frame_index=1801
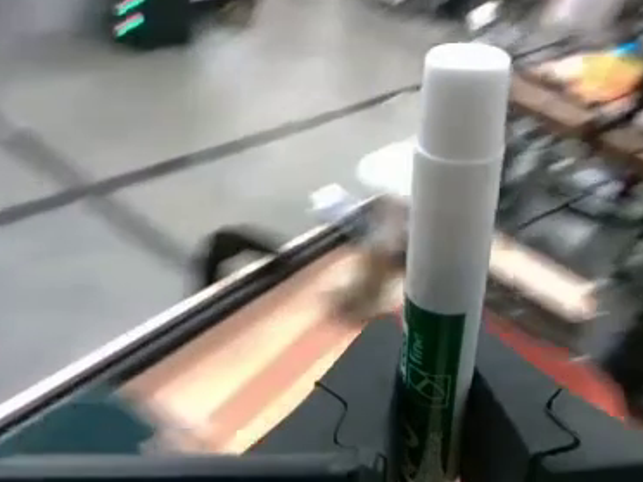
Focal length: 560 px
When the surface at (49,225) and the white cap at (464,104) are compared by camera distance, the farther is the surface at (49,225).
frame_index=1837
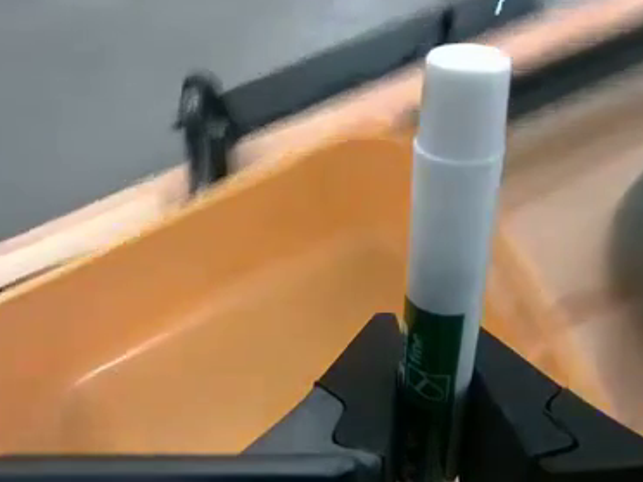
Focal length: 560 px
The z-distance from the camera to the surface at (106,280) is 0.2m.
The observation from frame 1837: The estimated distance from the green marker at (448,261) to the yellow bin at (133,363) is 0.2m.
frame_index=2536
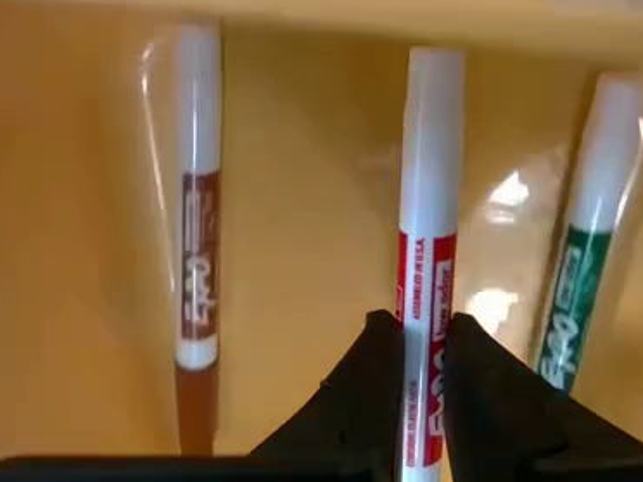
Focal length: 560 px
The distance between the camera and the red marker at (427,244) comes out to 0.1m.
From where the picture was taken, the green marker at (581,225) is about 0.1m away.
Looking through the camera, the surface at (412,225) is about 0.1m away.
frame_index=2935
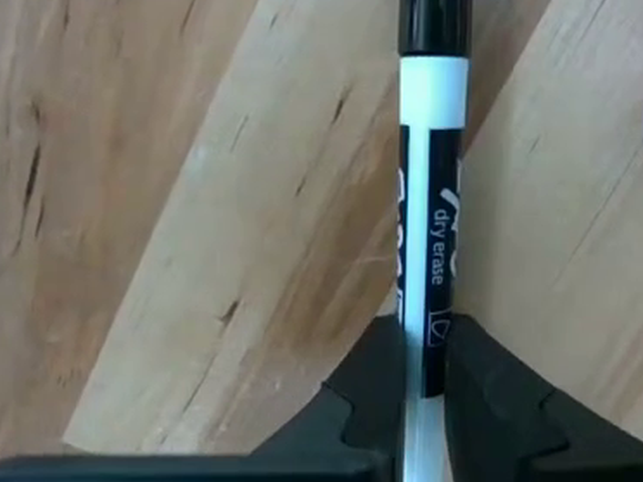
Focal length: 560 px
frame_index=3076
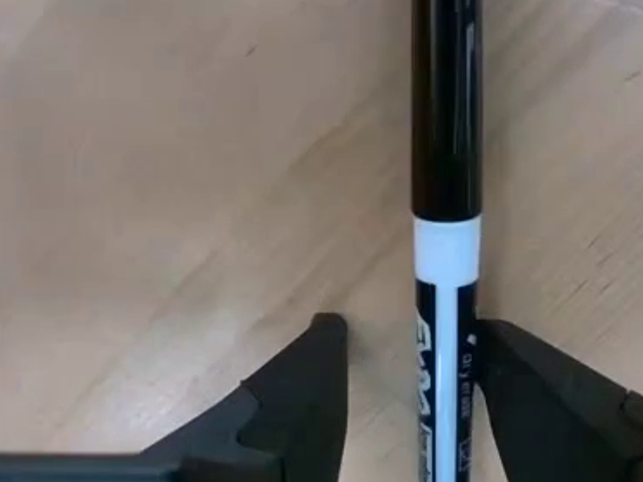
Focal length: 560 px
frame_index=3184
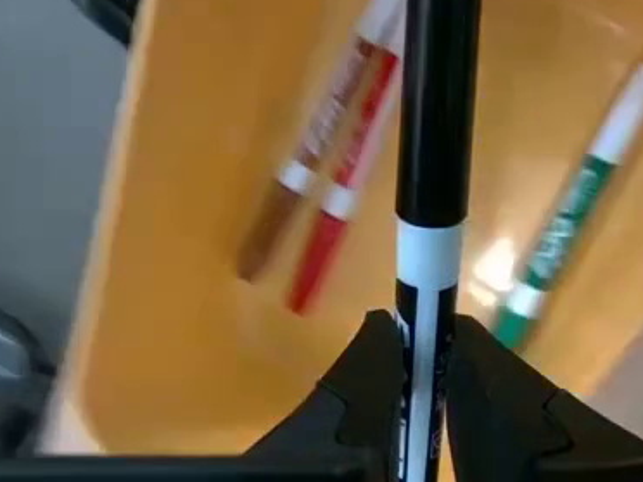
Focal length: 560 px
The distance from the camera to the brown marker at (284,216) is 0.2m.
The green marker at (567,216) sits 0.2m from the camera.
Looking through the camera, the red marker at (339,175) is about 0.2m away.
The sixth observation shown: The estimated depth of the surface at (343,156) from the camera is 0.2m.
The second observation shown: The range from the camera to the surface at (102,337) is 0.2m.
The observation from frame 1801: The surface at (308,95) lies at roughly 3.6m from the camera.
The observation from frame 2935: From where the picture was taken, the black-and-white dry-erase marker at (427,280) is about 0.1m away.
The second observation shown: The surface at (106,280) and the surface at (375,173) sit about 0.1m from each other.
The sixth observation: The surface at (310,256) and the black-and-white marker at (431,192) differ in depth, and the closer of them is the black-and-white marker at (431,192).
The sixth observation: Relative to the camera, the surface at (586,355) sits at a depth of 0.2m.
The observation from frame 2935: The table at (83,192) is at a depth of 0.1m.
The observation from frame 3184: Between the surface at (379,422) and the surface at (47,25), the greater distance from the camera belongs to the surface at (47,25).
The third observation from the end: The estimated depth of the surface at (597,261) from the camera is 0.1m.
